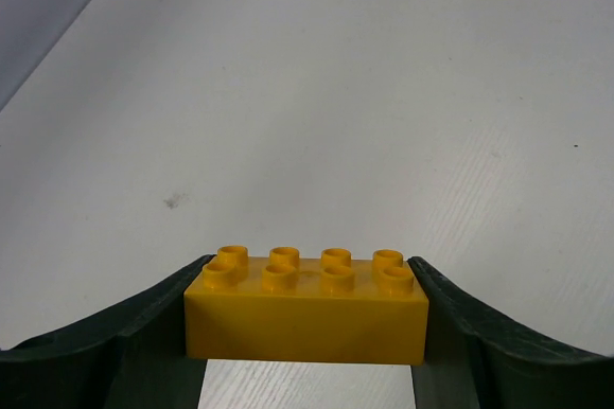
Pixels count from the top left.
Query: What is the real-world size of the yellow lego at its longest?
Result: approx. 2.5 inches
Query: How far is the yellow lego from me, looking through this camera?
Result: approx. 4.2 inches
